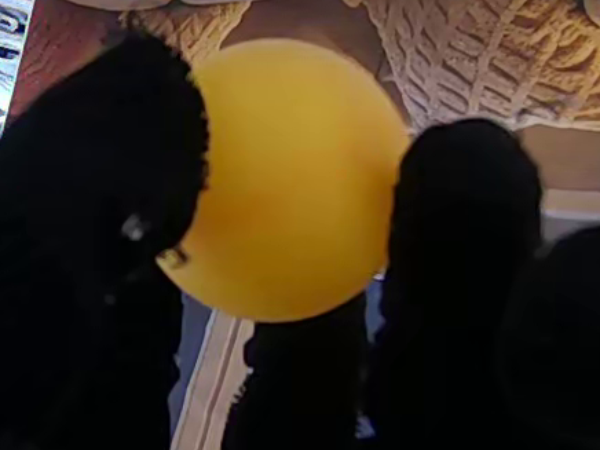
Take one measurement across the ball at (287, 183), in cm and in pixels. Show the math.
True span ≈ 4.3 cm
Edges: (264, 321), (311, 44)
Apparent span = √((311 − 264)² + (321 − 44)²) = 281 px
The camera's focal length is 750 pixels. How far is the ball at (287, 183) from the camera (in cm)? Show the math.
Distance from the camera = focal length × true span / apparent span = 750 × 4.3 / 281 = 11.5 cm
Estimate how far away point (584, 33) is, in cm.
50.0
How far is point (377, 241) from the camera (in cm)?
11.5
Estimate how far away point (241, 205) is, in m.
0.11
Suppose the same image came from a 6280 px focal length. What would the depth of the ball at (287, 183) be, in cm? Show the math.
Distance from the camera = focal length × true span / apparent span = 6280 × 4.3 / 281 = 96.1 cm
